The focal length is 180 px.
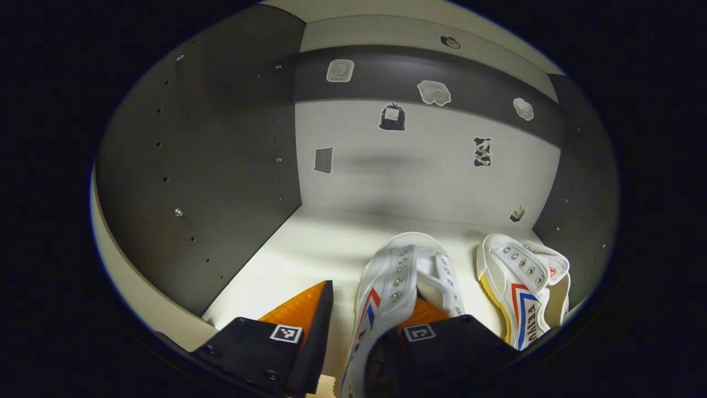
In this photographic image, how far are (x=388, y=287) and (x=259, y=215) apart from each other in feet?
0.593

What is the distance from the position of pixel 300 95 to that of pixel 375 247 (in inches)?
10.74

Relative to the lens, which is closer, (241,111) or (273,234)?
(241,111)

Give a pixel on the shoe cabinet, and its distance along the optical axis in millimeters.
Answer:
(210, 166), 118 millimeters

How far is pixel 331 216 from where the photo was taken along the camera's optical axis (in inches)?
11.71

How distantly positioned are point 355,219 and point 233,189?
0.644ft

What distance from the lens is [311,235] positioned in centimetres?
24.9

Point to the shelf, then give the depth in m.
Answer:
(287, 260), 0.200 m

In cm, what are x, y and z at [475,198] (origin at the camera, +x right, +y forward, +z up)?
(20.4, 24.1, 0.6)

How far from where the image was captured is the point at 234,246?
0.161m

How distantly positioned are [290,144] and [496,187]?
1.120 feet

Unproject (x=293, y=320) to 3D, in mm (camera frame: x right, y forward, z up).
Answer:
(-33, 74, -76)

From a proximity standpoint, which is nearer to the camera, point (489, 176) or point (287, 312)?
point (287, 312)

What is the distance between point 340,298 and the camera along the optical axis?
0.504ft

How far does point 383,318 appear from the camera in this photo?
3.13 inches

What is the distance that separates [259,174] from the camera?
0.634 feet

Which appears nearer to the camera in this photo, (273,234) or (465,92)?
(465,92)

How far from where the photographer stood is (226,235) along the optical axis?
0.490ft

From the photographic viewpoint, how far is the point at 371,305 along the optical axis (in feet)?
0.319
